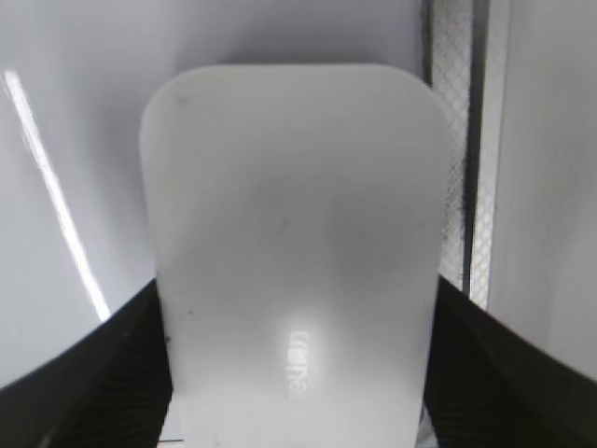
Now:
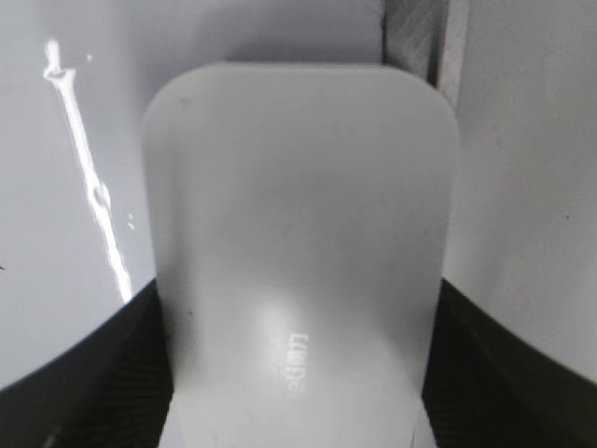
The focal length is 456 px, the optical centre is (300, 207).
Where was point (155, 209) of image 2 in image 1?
moved
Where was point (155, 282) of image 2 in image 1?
on the gripper
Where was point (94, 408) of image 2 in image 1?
on the gripper
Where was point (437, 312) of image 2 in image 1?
on the gripper
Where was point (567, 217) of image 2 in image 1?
out of view
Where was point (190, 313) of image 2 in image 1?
moved
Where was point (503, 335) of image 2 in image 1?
on the gripper
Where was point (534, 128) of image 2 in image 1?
out of view
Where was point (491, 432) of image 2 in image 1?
on the gripper
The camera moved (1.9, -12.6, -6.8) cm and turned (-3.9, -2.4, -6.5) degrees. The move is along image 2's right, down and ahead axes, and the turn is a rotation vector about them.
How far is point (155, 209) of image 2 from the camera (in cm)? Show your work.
Match in image 1: it moved, so can't triangulate
Estimated depth ≈ 9.8 cm
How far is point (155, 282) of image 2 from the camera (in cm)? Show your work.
Match in image 1: it moves with the camera, so can't triangulate
Estimated depth ≈ 10.8 cm
